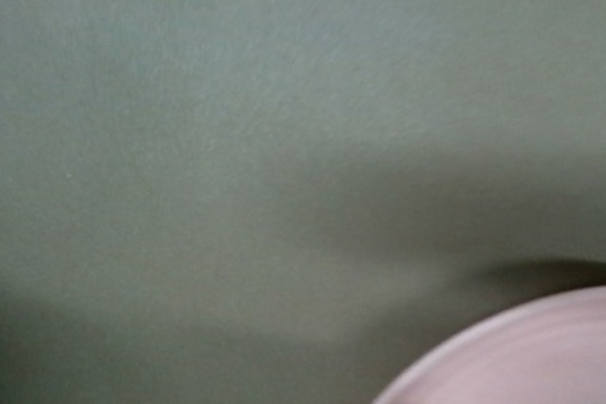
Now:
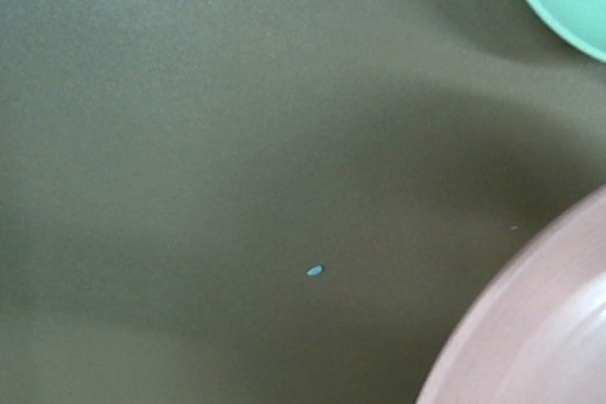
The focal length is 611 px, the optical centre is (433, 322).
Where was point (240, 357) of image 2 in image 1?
out of view
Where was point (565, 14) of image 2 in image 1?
out of view
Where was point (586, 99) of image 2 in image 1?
out of view
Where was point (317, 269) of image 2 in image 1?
out of view
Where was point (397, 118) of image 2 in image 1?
out of view
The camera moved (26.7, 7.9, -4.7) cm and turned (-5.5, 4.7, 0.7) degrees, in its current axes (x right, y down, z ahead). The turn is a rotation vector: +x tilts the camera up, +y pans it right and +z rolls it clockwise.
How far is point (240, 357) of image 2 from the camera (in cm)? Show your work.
In image 1: out of view, so can't triangulate
Depth by eye ≈ 30.3 cm
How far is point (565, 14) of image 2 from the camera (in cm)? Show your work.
In image 1: out of view, so can't triangulate
Depth by eye ≈ 22.9 cm
